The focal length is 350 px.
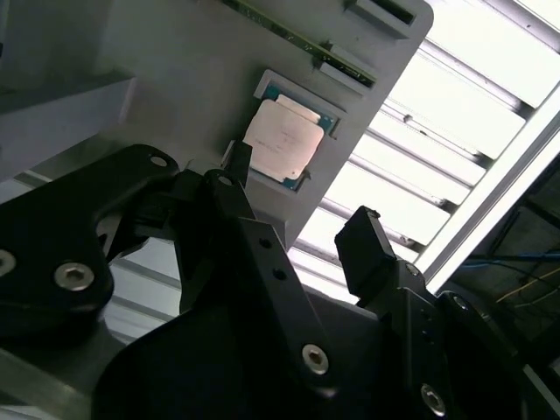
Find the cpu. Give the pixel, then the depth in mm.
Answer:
[282,139], 214 mm

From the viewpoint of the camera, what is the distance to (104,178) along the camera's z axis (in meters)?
0.088

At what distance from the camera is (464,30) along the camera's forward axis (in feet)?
0.687

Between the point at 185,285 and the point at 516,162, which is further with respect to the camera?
the point at 516,162

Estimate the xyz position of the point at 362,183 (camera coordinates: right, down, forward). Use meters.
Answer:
(0.061, -0.018, 0.251)

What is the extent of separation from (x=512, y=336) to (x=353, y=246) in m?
1.453

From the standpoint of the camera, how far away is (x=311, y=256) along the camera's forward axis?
278 mm

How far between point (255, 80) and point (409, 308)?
0.169 m

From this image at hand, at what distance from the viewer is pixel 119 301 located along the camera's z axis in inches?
11.62

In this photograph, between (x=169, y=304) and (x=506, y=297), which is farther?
(x=506, y=297)

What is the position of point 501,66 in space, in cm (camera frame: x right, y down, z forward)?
(14.3, -9.0, 21.9)

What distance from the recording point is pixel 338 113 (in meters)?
0.211

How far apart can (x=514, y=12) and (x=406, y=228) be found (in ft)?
0.503

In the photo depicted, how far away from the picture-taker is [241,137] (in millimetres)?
228

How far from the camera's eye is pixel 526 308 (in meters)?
1.385

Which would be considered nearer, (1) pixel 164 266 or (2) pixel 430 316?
(2) pixel 430 316

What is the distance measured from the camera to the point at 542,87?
22.5cm

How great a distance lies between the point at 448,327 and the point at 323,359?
59 mm
